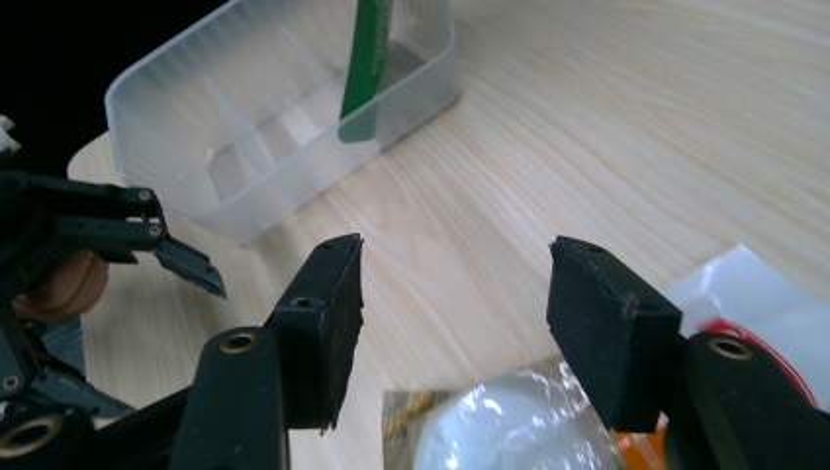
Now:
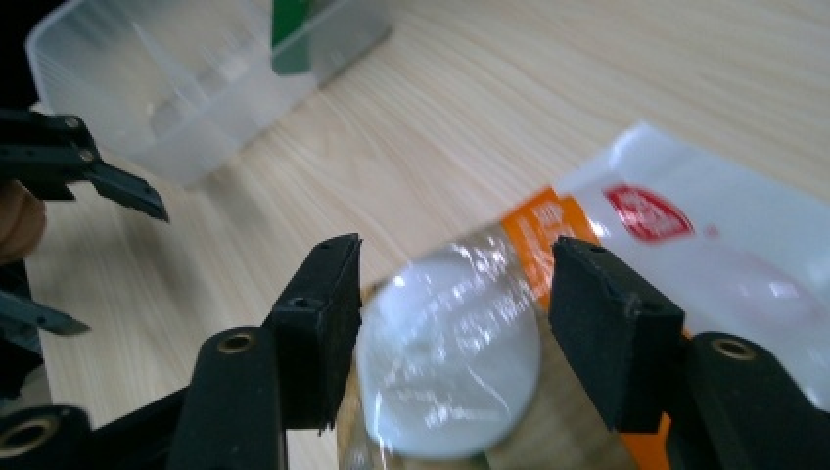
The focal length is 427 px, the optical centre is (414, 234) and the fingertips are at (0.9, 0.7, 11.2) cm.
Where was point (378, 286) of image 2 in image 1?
[440, 401]
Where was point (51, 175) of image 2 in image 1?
[120, 246]
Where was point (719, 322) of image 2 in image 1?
out of view
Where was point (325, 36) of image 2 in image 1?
[394, 104]
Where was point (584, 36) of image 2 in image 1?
[670, 128]
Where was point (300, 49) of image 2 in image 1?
[368, 118]
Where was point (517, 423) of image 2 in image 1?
out of view
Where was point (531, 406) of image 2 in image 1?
out of view
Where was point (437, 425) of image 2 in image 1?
out of view
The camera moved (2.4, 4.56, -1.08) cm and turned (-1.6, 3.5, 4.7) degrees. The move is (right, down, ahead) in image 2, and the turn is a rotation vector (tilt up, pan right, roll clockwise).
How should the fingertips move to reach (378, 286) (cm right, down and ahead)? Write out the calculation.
Match in image 1: (440, 401)
Lens distortion: small
With the camera's turn undone = (440, 401) rotated by (1.6, -3.5, -4.7) degrees = (427, 385)
Disparity in y = 385 - 286 = 99 px
Pixels from centre = 385 - 234 = 151 px
Depth = (focal length * move down - pixels from centre * move ahead) / disparity = (427 * 4.56 - 151 * (-1.08)) / 99 = (1947.12 - (-163.08)) / 99 = 2110.2 / 99 = 21.3 cm
Right of the camera = (x - centre x) * depth / focal length = (378 - 414) * 21.3 / 427 = -1.8 cm
Down from the camera = (y - centre y) * depth / focal length = (286 - 234) * 21.3 / 427 = 2.6 cm
From the fingertips = (right, down, depth) - fingertips = (-1.8, 2.6, 21.3) - (0.9, 0.7, 11.2) = (-2.7, 1.9, 10.1) cm
If I closed now, would that point be between the fingertips? no
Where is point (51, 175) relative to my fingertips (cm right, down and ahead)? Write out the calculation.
Match in image 1: (120, 246)
Lens distortion: small
With the camera's turn undone = (120, 246) rotated by (1.6, -3.5, -4.7) degrees = (82, 261)
Disparity in y = 261 - 175 = 86 px
Pixels from centre = 261 - 234 = 27 px
Depth = (focal length * move down - pixels from centre * move ahead) / disparity = (427 * 4.56 - 27 * (-1.08)) / 86 = (1947.12 - (-29.16)) / 86 = 1976.28 / 86 = 23.0 cm
Right of the camera ≈ -19.8 cm
Down from the camera ≈ -3.2 cm
From the fingertips = (right, down, depth) - fingertips = (-19.8, -3.2, 23.0) - (0.9, 0.7, 11.2) = (-20.7, -3.9, 11.8) cm
If I closed now, would that point be between the fingertips? no
